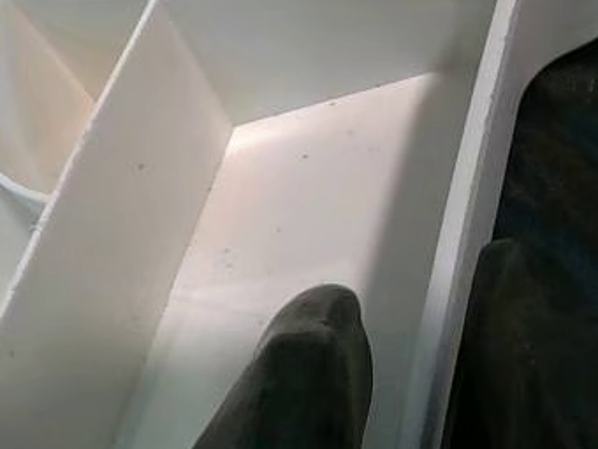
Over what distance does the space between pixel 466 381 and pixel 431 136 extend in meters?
0.058

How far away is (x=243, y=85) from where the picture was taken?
0.152m

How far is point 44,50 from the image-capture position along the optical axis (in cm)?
15.5

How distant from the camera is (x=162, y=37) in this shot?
0.138 meters

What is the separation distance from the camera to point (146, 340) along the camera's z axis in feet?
0.439

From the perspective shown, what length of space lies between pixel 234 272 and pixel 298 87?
0.140 feet

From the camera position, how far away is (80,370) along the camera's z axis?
12.0cm

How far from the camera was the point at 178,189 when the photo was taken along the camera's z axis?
14.2 centimetres

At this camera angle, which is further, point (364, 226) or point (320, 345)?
point (364, 226)

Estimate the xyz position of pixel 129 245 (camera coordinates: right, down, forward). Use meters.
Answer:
(-0.030, 0.004, 0.130)

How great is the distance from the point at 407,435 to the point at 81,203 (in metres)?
0.070

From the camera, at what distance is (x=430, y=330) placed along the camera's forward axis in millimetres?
79

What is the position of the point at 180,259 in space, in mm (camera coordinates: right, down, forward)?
(-23, 7, 142)

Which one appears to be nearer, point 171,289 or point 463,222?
point 463,222

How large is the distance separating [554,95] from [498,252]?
5.2 centimetres

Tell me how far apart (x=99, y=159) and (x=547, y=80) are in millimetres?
83

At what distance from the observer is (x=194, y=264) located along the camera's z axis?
0.141 m

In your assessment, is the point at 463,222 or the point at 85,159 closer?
the point at 463,222

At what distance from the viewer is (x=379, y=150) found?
0.139 m

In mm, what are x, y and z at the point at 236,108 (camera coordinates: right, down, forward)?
(-13, -26, 157)
